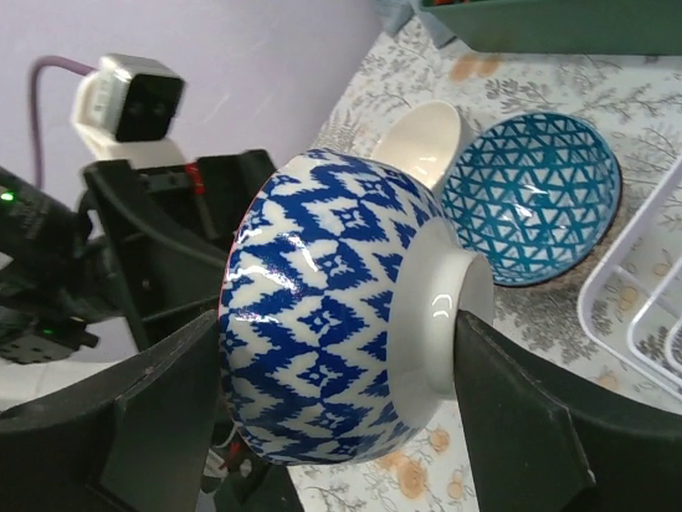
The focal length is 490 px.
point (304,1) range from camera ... 72.8 centimeters
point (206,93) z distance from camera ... 72.8 centimeters
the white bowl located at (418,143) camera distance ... 48.9 centimeters
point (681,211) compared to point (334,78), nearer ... point (681,211)
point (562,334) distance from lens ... 33.8 centimeters
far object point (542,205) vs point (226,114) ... point (226,114)
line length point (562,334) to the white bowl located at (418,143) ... 23.9 centimeters
